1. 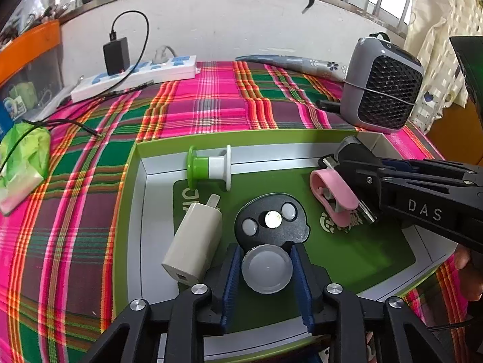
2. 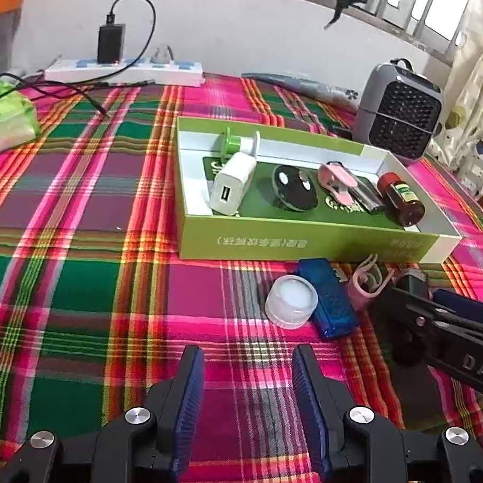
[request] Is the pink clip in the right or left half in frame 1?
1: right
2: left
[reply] 1
